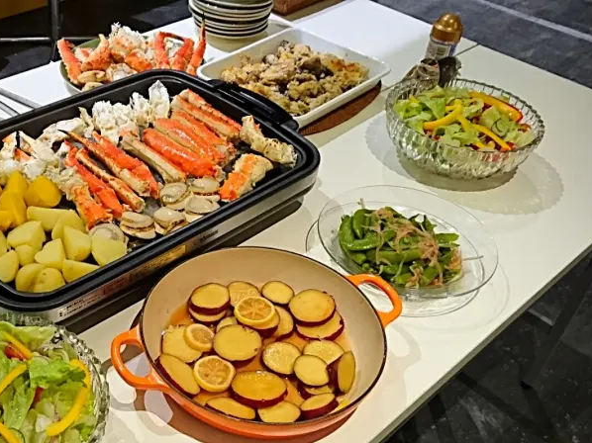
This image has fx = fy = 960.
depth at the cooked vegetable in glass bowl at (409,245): 1.22 m
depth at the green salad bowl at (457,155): 1.37 m
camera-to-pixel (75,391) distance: 0.98 m
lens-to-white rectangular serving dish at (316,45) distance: 1.64 m
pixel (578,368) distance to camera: 1.89 m
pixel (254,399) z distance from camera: 1.03 m
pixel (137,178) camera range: 1.27 m
